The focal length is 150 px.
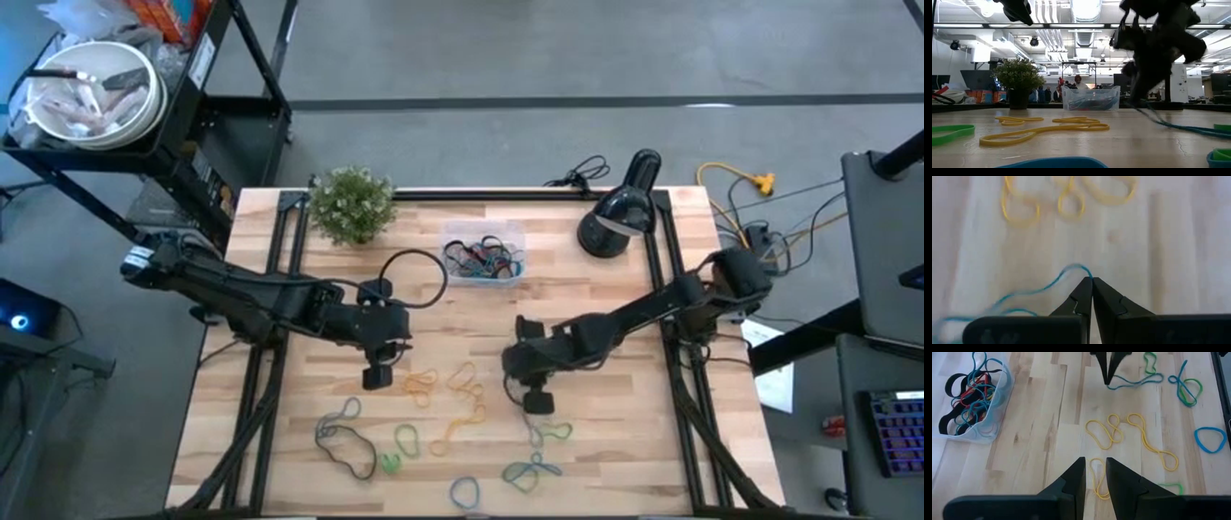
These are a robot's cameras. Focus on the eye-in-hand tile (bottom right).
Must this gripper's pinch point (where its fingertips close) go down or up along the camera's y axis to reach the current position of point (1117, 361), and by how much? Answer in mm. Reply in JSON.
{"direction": "up", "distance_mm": 159}

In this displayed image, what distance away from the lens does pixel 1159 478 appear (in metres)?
0.293

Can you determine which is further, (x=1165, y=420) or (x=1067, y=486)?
(x=1165, y=420)

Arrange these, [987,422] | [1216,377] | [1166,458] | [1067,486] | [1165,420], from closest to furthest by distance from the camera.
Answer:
[1067,486] → [987,422] → [1166,458] → [1165,420] → [1216,377]

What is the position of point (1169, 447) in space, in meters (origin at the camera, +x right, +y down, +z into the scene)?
(0.179, 0.020, 0.311)

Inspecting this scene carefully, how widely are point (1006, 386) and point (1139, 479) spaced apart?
1.129 feet

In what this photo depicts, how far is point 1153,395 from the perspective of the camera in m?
0.346

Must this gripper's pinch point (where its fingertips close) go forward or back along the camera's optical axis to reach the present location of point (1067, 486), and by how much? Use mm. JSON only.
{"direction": "back", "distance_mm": 45}

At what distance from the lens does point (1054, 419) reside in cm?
32.7

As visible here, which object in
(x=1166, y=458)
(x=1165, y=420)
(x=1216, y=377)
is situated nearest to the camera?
(x=1166, y=458)

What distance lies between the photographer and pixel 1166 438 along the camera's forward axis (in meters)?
0.316

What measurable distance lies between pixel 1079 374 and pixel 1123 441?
0.623ft

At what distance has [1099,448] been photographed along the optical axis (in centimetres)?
30.9

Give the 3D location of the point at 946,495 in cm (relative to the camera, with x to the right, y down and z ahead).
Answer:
(-25.5, 10.8, 28.0)

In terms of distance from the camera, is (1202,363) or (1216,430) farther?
(1202,363)

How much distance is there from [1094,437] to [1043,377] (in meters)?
0.188

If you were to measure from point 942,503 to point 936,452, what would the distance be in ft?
0.331

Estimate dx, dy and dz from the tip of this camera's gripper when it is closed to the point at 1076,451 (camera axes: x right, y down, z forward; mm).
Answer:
(-23, 10, 197)

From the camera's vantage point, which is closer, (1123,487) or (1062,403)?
(1123,487)

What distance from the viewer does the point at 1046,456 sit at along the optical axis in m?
0.303

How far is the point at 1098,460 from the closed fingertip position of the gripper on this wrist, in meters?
0.195

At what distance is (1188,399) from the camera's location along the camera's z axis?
1.127 feet

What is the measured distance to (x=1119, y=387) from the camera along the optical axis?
35.2cm

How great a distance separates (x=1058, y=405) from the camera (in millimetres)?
337

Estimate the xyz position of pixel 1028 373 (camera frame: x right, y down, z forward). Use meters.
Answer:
(-0.131, -0.153, 0.361)

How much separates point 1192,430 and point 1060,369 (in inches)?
12.94

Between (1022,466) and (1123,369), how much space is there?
0.318 m
